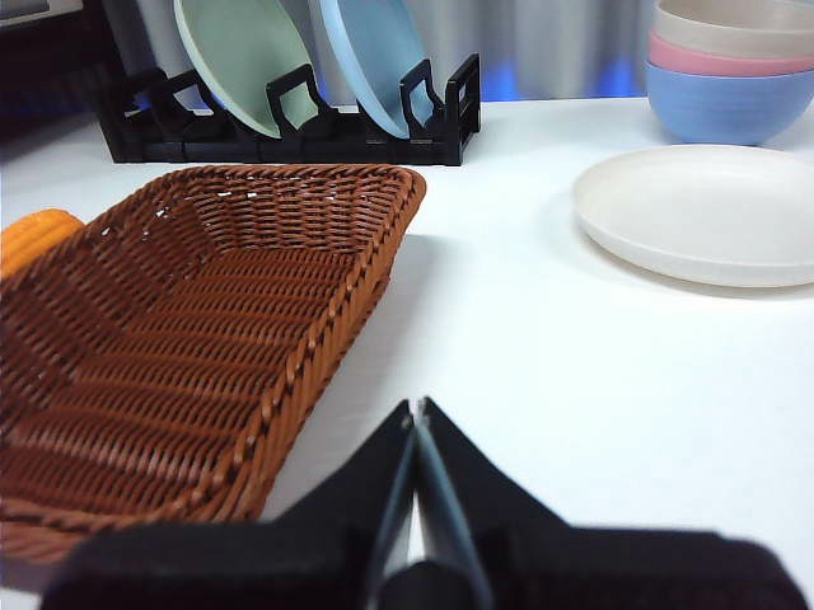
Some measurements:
> Moving forward 8 cm along where it's aimed, does the hand stay short of the basket seen at 179,345? (yes/no)
yes
> For the next grasp on the basket seen at 179,345, shift left or shift right? Use a full sentence.
From the hand's current position, the basket seen at 179,345 is to the left.
> depth from camera for the white plate seen at 706,210
A rough figure will do. Use a full sentence.
The distance from the camera to the white plate seen at 706,210 is 43 cm.
> teleop check: sideways distance from claw to the white plate seen at 706,210? A rough figure will do. Use a full sentence.
The lateral move that lines the hand up with the white plate seen at 706,210 is 21 cm right.
